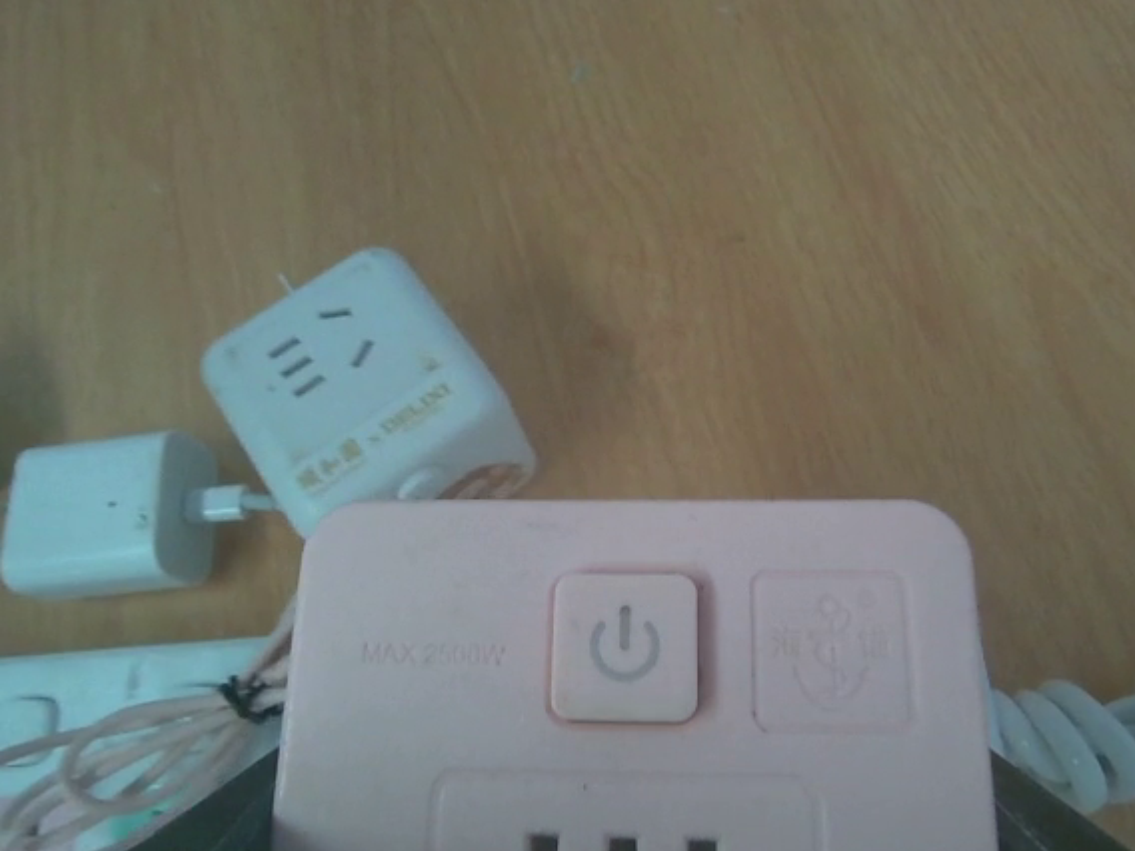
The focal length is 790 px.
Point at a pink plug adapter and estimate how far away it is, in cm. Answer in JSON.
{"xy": [588, 728], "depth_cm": 6.5}
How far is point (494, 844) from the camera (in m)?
0.063
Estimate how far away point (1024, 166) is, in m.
0.260
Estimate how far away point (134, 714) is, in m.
0.165
